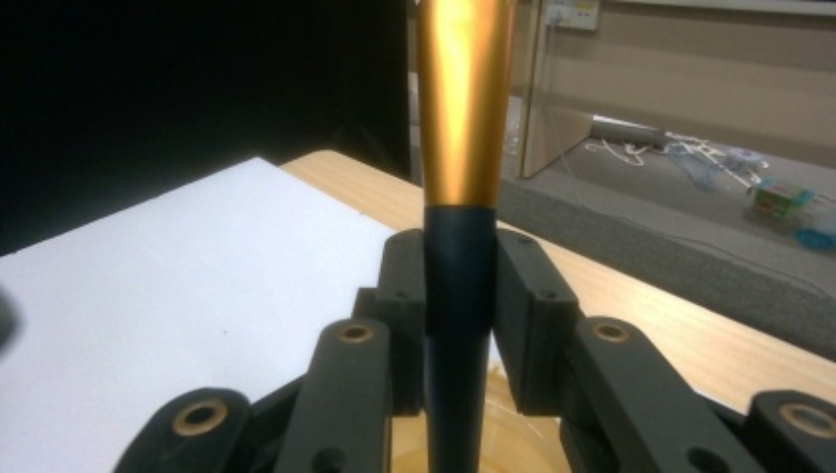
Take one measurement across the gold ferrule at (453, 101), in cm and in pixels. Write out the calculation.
Real span ≈ 1.6 cm
Opposite edges: (420, 100), (504, 103)
Span in pixels = √((504 - 420)² + (103 - 100)²) = 84 px
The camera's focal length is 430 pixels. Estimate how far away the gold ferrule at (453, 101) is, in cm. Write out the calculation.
Depth = focal length · real span / span in pixels = 430 · 1.6 / 84 = 8.2 cm
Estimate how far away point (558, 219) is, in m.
1.679
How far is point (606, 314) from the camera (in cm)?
32.6
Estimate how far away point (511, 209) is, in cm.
172.9
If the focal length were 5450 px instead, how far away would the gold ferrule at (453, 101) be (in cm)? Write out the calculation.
Depth = focal length · real span / span in pixels = 5450 · 1.6 / 84 = 103.8 cm
